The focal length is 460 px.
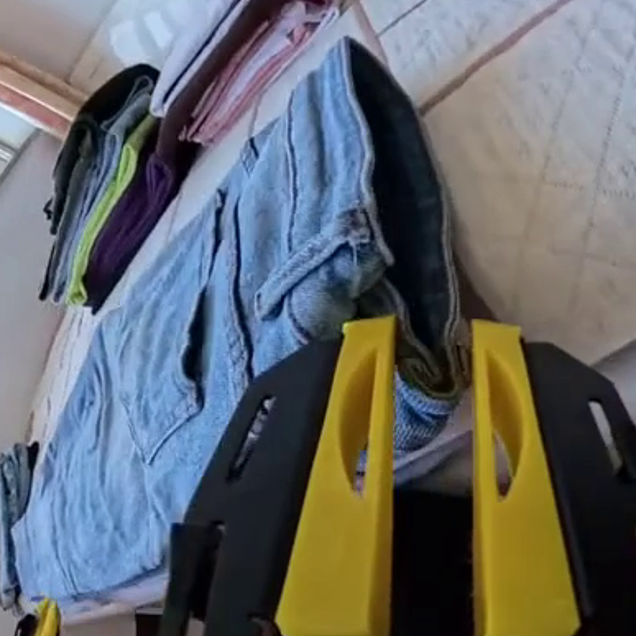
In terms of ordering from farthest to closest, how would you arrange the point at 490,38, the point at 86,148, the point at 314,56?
1. the point at 86,148
2. the point at 314,56
3. the point at 490,38

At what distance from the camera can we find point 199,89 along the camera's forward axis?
2.307ft

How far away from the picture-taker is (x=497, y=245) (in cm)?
22.3

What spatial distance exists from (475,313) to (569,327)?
0.05 meters

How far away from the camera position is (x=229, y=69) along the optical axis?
687 mm

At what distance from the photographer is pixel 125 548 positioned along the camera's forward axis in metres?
0.50

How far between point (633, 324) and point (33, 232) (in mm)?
2456

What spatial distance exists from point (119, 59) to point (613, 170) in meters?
2.95

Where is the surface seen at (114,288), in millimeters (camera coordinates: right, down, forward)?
(-448, -72, 990)

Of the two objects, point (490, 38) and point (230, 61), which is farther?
point (230, 61)

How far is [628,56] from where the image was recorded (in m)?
0.18

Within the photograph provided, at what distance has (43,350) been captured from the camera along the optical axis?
181.7 cm

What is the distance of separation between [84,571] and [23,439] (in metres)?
1.24

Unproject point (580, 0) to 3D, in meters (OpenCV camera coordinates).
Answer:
(0.147, -0.207, 0.222)

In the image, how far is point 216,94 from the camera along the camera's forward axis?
0.72 m

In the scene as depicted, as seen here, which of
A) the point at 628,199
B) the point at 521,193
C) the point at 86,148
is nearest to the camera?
the point at 628,199

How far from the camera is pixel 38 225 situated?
2085mm

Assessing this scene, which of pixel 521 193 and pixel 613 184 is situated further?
pixel 521 193

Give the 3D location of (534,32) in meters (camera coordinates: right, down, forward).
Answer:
(0.124, -0.188, 0.245)

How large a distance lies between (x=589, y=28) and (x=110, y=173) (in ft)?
2.72

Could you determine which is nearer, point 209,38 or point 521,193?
point 521,193

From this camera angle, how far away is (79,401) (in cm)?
66.3

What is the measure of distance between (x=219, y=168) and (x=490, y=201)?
541 mm
